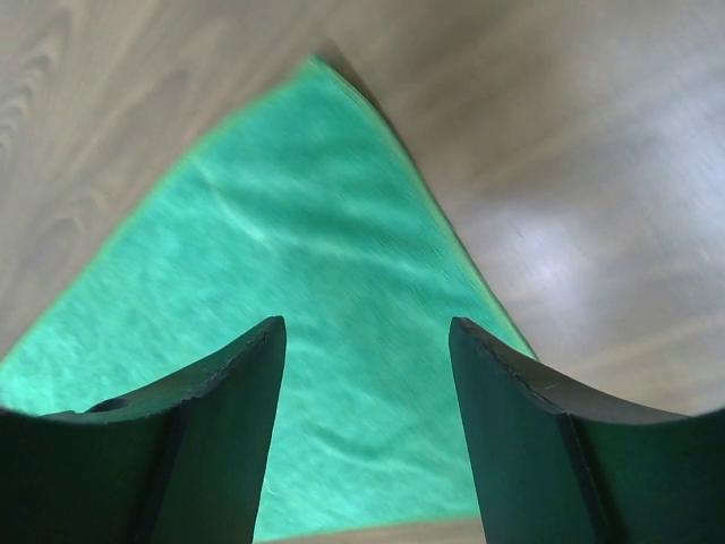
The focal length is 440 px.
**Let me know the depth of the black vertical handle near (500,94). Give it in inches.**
not in this picture

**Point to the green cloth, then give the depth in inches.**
(306,249), 9.6in

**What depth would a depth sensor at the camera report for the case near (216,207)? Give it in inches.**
no case in view

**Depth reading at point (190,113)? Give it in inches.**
9.2in

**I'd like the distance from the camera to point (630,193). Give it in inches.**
7.1in

